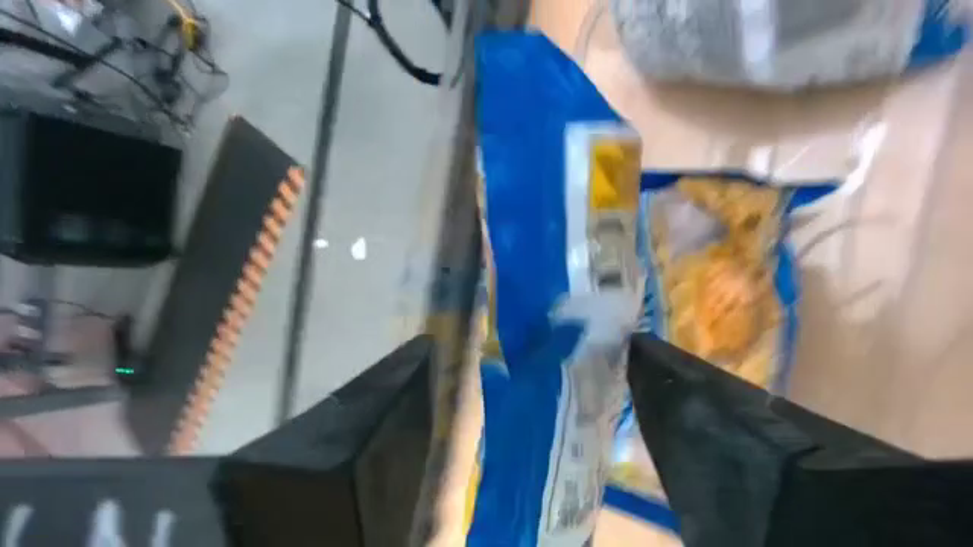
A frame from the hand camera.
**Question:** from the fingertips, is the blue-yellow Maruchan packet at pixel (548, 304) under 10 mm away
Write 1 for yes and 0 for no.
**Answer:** 0

